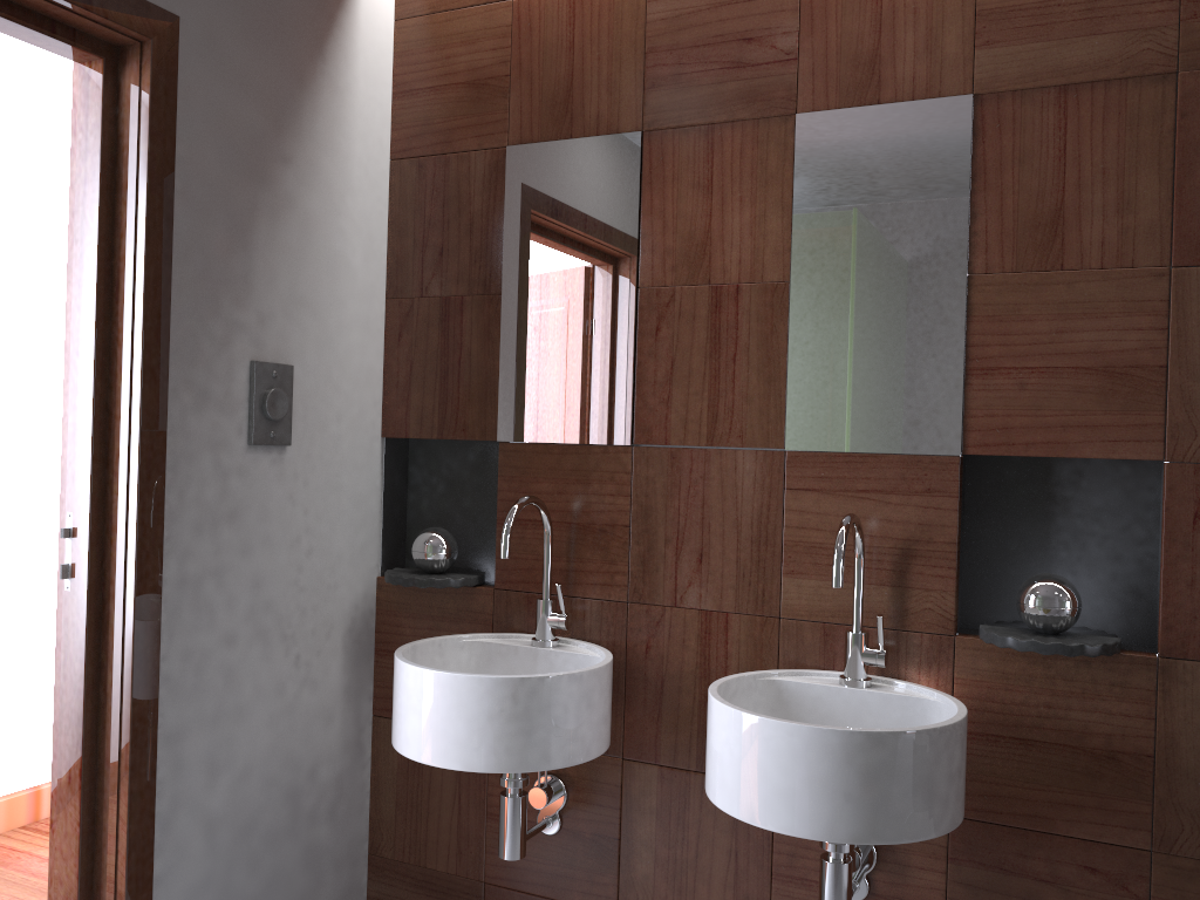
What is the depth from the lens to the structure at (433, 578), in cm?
231.1
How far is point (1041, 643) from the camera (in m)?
1.76
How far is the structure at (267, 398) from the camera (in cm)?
205.0
